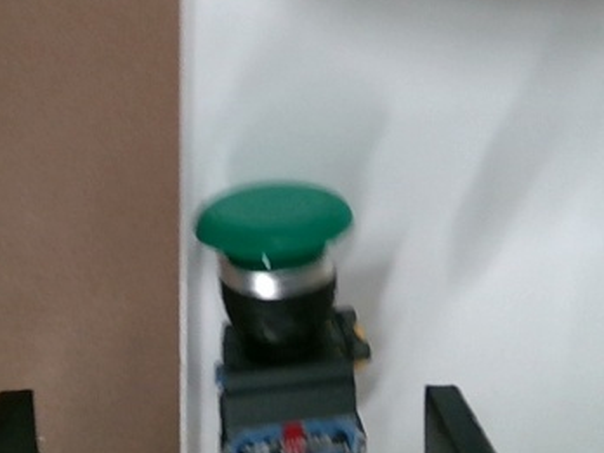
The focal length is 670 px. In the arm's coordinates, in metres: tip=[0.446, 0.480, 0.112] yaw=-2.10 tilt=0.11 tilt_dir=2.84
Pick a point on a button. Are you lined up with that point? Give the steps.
Button: at (275, 330)
Going straight down, the gripper lands at: (235, 309)
Error right in the image ≈ 0.012 m
Error up in the image ≈ -0.006 m
Image right, in the arm's axes = (cos(yaw), sin(yaw)) = (cos(-2.10), sin(-2.10)) = (-0.505, -0.863)
Image up, in the arm's axes = (-sin(yaw), cos(yaw)) = (0.863, -0.505)
Move = error right * image right + error up * image up = 0.012 * (-0.505, -0.863) + (-0.006) * (0.863, -0.505) = (-0.011, -0.007) m
Goal = tip + move = (0.446, 0.480) + (-0.011, -0.007) = (0.435, 0.473) m
Distance to move = sqrt((-0.011)^2 + (-0.007)^2) = 0.013 m
Lined up (within 0.02 m)? 0.013 < 0.02, so yes
